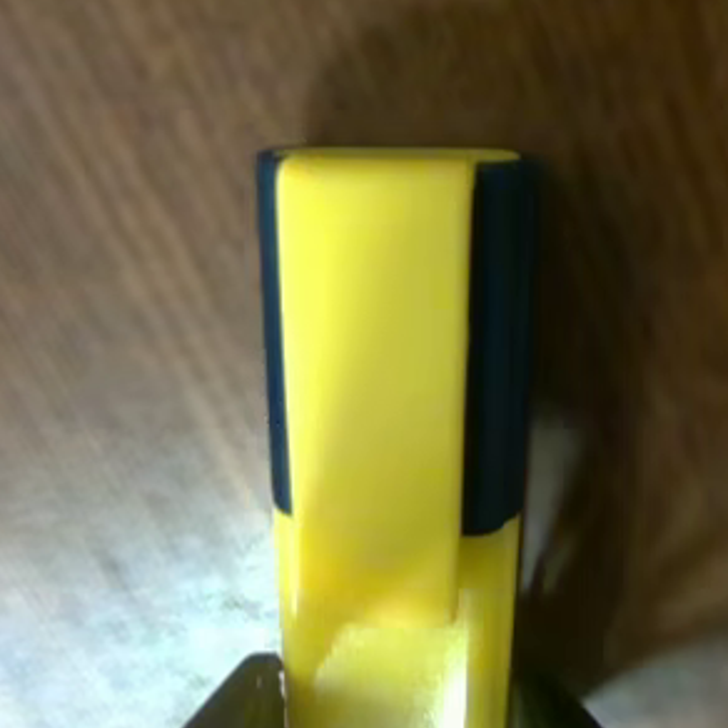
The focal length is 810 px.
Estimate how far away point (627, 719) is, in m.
0.10
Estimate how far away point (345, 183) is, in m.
0.06
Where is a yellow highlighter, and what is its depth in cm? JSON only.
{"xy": [395, 225], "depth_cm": 6.4}
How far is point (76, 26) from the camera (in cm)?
8.1
